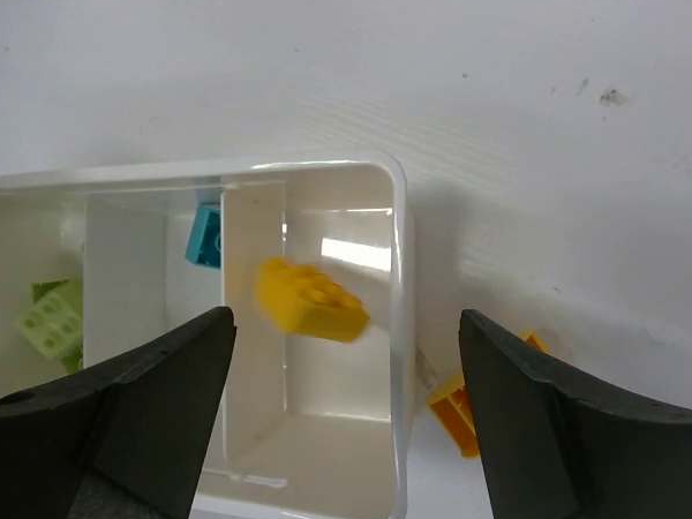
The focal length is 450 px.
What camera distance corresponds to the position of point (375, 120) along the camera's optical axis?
257mm

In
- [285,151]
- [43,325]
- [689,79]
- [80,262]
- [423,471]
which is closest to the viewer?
[689,79]

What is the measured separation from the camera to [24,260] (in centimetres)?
31.0

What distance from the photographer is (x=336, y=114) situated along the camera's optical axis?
10.40 inches

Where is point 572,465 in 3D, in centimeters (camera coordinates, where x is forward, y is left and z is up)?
(6.7, -3.5, -3.1)

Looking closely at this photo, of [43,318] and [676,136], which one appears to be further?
[43,318]

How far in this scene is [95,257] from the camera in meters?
0.244

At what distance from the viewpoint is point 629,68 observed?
8.43 inches

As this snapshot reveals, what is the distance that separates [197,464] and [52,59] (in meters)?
0.343

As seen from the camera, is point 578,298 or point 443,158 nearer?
point 578,298

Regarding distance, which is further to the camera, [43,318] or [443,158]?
[43,318]

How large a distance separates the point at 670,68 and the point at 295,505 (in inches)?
10.16

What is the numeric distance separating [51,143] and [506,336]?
0.357 meters

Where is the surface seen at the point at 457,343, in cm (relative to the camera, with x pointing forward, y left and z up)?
(24.2, -6.0, -4.5)

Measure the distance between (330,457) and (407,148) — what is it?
166 mm

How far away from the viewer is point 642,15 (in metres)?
0.212

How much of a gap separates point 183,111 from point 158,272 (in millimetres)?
107

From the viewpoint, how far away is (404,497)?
0.159 meters

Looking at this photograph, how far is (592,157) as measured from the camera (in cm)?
22.0

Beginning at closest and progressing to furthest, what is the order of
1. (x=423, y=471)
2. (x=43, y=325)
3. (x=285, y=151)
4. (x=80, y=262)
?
(x=423, y=471)
(x=285, y=151)
(x=43, y=325)
(x=80, y=262)

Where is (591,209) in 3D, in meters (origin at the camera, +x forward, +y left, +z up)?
(0.220, -0.122, 0.025)

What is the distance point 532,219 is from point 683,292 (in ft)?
0.253

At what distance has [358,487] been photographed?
0.188 metres
